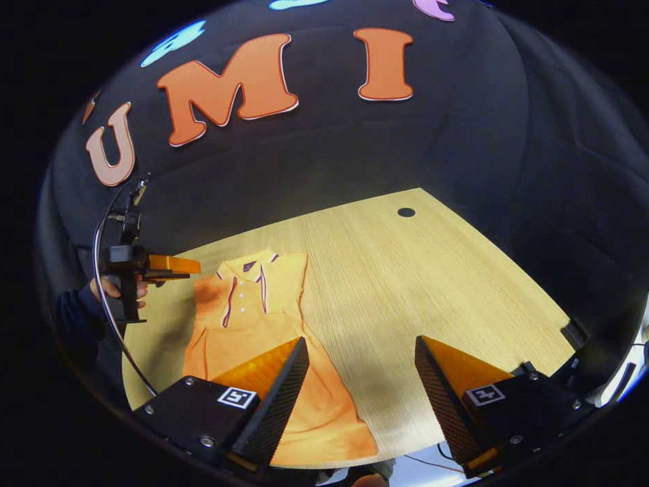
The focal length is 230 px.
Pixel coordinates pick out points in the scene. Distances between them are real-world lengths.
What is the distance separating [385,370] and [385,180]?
574 millimetres

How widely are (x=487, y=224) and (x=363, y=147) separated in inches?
22.11

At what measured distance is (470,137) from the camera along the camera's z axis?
483 mm

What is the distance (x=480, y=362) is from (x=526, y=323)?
0.285m

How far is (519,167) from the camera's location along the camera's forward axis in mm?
464

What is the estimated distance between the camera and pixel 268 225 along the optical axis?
0.696 metres

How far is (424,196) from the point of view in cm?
61.0

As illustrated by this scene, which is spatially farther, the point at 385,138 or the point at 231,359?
the point at 385,138

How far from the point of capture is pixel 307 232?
1.997 feet

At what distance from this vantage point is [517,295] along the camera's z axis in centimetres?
26.6

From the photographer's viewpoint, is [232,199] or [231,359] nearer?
[231,359]

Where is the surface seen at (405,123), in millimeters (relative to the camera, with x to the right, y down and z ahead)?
(204, -371, 484)

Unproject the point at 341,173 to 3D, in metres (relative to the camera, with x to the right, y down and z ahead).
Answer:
(0.044, -0.224, 0.591)

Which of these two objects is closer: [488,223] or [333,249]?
[333,249]

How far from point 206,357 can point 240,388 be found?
1.207 ft

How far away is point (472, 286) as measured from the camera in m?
0.321

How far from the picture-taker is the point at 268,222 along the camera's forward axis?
0.689m

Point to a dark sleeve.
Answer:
[76, 319]
